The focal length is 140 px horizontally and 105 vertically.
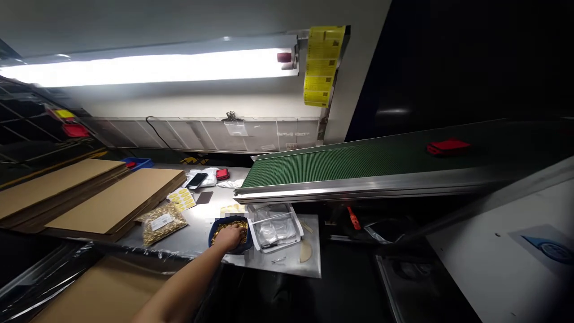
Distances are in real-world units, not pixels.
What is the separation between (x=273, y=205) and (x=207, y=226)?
347 mm

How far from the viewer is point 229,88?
670mm

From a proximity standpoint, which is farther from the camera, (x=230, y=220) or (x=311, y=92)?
(x=230, y=220)

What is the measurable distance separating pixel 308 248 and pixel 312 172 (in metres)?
0.424

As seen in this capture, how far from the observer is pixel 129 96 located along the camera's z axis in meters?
0.791

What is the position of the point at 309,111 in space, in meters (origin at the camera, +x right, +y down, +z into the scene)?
(0.119, -0.313, 0.665)

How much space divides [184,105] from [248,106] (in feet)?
1.242

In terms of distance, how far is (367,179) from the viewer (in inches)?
18.39

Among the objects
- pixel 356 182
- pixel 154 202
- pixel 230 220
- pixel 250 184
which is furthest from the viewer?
pixel 154 202

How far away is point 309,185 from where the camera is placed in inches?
19.73

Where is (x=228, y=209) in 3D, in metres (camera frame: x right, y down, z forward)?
(-0.310, 0.357, 0.769)

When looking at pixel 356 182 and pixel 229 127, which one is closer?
pixel 356 182

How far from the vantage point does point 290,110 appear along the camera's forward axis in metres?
0.682

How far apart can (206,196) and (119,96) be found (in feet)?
2.970

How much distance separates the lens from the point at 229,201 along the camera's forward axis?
2.673 feet

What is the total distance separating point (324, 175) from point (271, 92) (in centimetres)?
58.1

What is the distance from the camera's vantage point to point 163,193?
0.851m

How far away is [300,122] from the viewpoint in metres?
0.736

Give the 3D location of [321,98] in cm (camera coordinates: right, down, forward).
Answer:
(13.1, -29.1, 48.8)

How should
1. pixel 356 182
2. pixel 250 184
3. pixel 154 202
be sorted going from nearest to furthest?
pixel 356 182
pixel 250 184
pixel 154 202

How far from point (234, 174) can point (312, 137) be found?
65.6 centimetres

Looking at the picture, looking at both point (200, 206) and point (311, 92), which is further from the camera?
point (200, 206)

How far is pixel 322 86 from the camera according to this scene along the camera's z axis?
45.5 centimetres
